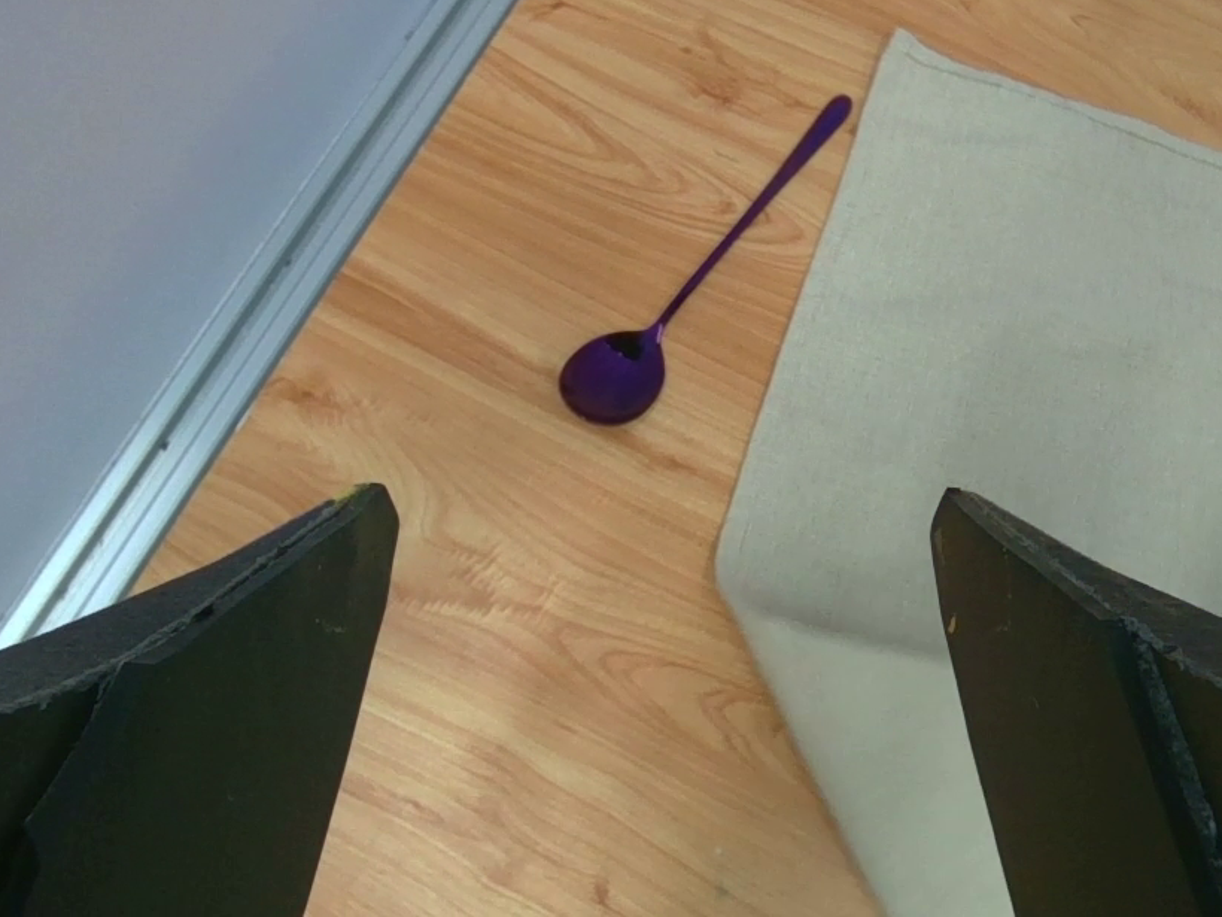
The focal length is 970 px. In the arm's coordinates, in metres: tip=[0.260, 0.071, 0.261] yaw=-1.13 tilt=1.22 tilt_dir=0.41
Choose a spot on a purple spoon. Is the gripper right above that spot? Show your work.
Purple spoon: at (611, 375)
Going straight down, the gripper lands at: (620, 648)
Gap right in the picture ≈ -0.006 m
Gap up in the picture ≈ 0.106 m
Picture right, in the arm's axes = (cos(yaw), sin(yaw)) = (cos(-1.13), sin(-1.13)) = (0.427, -0.904)
Picture up, in the arm's axes = (-sin(yaw), cos(yaw)) = (0.904, 0.427)
Move = gap right · picture right + gap up · picture up = -0.006 · (0.427, -0.904) + 0.106 · (0.904, 0.427) = (0.093, 0.051) m
Target = tip + move = (0.260, 0.071) + (0.093, 0.051) = (0.353, 0.122) m
Length of the move = √(0.093² + 0.051²) = 0.106 m
Lined up (within 0.02 m)? 0.106 ≥ 0.02, so no
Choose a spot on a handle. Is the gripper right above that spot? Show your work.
Handle: at (836, 109)
Going straight down, the gripper lands at: (620, 648)
Gap right in the picture ≈ 0.099 m
Gap up in the picture ≈ 0.254 m
Picture right, in the arm's axes = (cos(yaw), sin(yaw)) = (cos(-1.13), sin(-1.13)) = (0.427, -0.904)
Picture up, in the arm's axes = (-sin(yaw), cos(yaw)) = (0.904, 0.427)
Move = gap right · picture right + gap up · picture up = 0.099 · (0.427, -0.904) + 0.254 · (0.904, 0.427) = (0.272, 0.019) m
Target = tip + move = (0.260, 0.071) + (0.272, 0.019) = (0.532, 0.090) m
Length of the move = √(0.272² + 0.019²) = 0.273 m
Lined up (within 0.02 m)? 0.273 ≥ 0.02, so no
